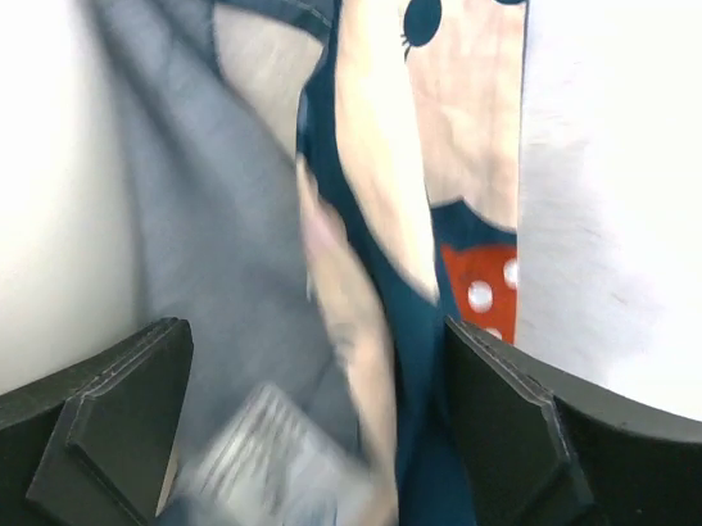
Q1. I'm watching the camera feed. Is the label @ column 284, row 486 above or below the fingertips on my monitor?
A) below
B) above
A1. A)

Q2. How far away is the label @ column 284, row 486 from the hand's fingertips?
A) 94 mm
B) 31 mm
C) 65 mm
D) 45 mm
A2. D)

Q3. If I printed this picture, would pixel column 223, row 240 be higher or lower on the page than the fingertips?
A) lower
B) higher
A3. B)

